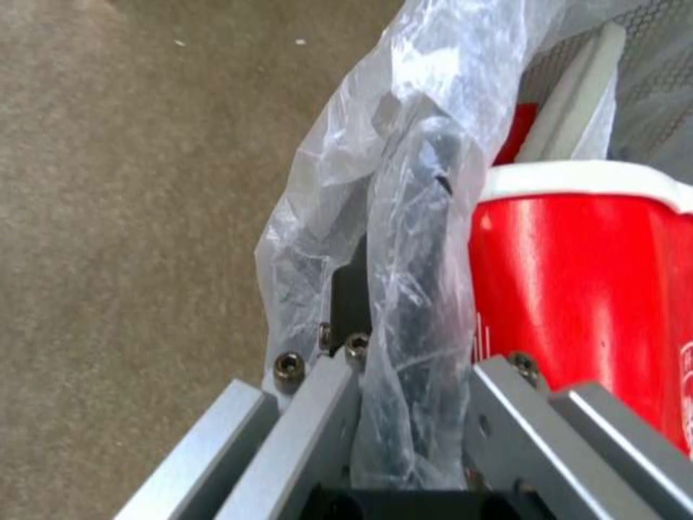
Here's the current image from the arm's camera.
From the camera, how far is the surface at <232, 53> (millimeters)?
Around 433 millimeters.
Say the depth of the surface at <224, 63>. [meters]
The depth is 0.424 meters.
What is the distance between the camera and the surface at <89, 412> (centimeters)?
It's 28.1 centimeters away.
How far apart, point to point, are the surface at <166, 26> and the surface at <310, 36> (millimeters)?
Best guess: 185 millimeters.
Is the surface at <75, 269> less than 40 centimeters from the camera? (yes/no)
Yes.
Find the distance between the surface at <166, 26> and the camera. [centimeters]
The camera is 40.6 centimeters from the surface at <166, 26>.
